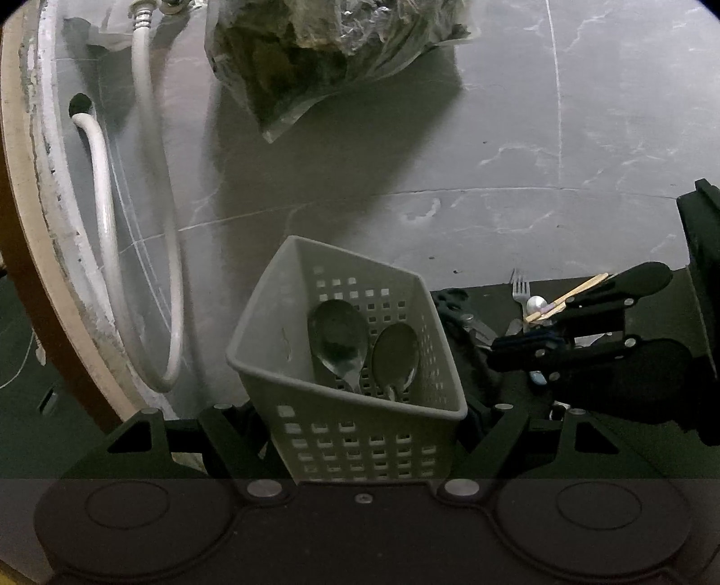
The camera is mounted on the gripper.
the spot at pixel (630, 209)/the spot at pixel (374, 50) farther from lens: the spot at pixel (630, 209)
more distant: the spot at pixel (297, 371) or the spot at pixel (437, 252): the spot at pixel (437, 252)
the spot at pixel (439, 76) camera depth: 31.4 centimetres
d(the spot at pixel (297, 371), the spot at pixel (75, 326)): 36.7 centimetres
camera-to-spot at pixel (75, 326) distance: 31.5 centimetres
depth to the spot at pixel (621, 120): 31.7 centimetres
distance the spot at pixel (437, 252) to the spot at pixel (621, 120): 35.4 centimetres
